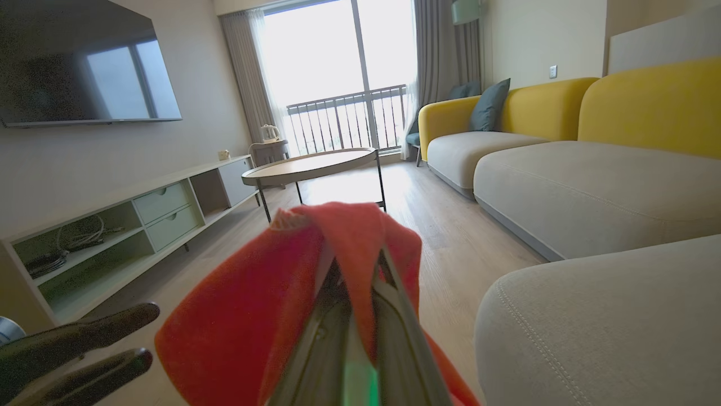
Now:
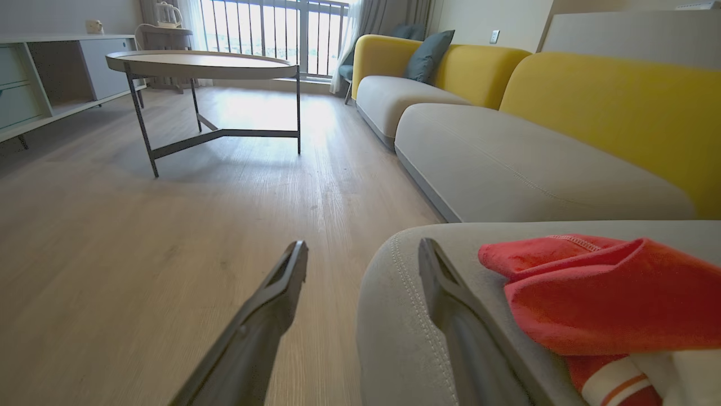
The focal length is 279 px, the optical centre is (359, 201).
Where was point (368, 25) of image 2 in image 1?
[426, 96]
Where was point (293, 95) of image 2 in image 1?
[372, 170]
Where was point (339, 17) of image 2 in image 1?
[399, 97]
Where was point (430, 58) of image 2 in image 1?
[491, 109]
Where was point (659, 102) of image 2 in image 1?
out of view
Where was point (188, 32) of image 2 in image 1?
[285, 142]
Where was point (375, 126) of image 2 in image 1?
[451, 180]
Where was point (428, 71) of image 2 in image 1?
[493, 120]
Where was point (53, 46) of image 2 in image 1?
[201, 174]
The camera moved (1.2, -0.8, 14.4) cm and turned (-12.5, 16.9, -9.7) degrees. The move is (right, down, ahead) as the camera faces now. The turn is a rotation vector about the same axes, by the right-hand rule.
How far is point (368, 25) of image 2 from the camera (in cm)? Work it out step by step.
Match in image 1: (426, 96)
Lens distortion: small
With the camera's turn undone = (426, 96) rotated by (12.5, -16.9, 9.7) degrees = (368, 32)
Parallax in y = 32 − 25 = 7 px, too small to triangulate
Depth by eye ≈ 305.1 cm
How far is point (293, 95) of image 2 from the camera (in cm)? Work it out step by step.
Match in image 1: (372, 170)
Lens distortion: small
With the camera's turn undone = (372, 170) rotated by (12.5, -16.9, 9.7) degrees = (298, 99)
Parallax in x = 298 − 293 = 5 px, too small to triangulate
Depth by eye ≈ 296.0 cm
